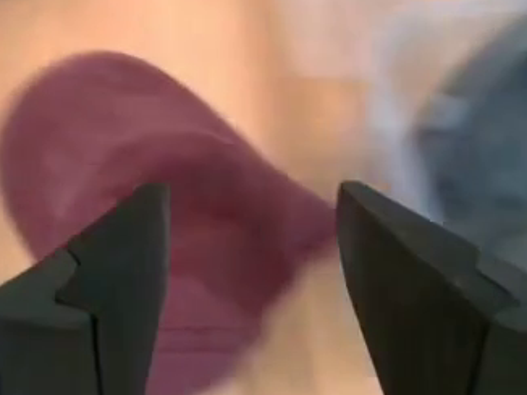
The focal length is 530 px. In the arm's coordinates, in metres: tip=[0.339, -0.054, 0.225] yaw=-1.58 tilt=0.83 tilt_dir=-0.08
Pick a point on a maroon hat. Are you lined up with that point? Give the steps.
Maroon hat: at (214, 219)
Where the gripper would land if lowered vertically: (206, 320)
Error right in the picture: about 0.004 m
Error up in the picture: about 0.057 m
Picture right, in the arm's axes = (cos(yaw), sin(yaw)) = (cos(-1.58), sin(-1.58)) = (-0.009, -1.000)
Picture up, in the arm's axes = (-sin(yaw), cos(yaw)) = (1.000, -0.009)
Move = error right * picture right + error up * picture up = 0.004 * (-0.009, -1.000) + 0.057 * (1.000, -0.009) = (0.057, -0.005) m
New position = tip + move = (0.339, -0.054) + (0.057, -0.005) = (0.396, -0.059) m
Distance to move = sqrt(0.057^2 + (-0.005)^2) = 0.057 m
Lined up (within 0.02 m)? 0.057 >= 0.02, so no
